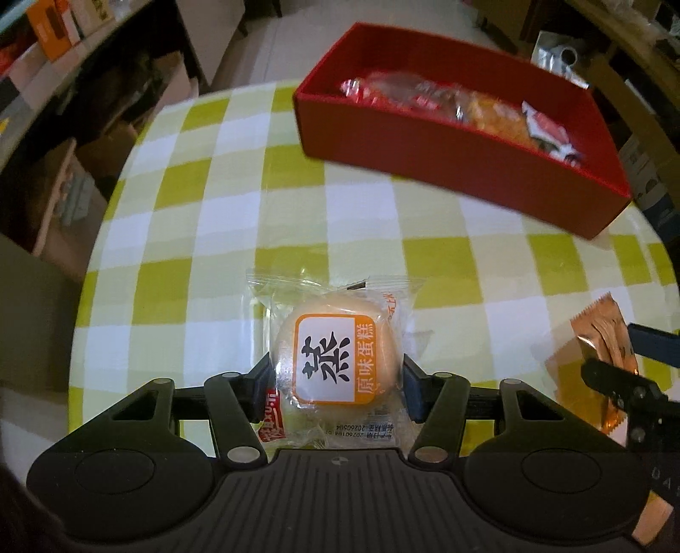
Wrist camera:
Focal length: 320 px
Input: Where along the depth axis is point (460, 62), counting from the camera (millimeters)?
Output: Along the camera's viewing axis, point (460, 62) is 276 millimeters out.
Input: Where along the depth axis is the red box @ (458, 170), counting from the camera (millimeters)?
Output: Along the camera's viewing axis, the red box @ (458, 170) is 223 millimeters out.
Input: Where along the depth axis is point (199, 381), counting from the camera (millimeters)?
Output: Along the camera's viewing axis, point (199, 381) is 201 millimeters out.
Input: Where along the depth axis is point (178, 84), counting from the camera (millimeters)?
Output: Along the camera's viewing axis, point (178, 84) is 470 millimeters out.
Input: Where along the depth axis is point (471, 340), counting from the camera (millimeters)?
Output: Along the camera's viewing axis, point (471, 340) is 205 millimeters out.
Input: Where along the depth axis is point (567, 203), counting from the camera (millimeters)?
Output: Along the camera's viewing axis, point (567, 203) is 203 millimeters out.
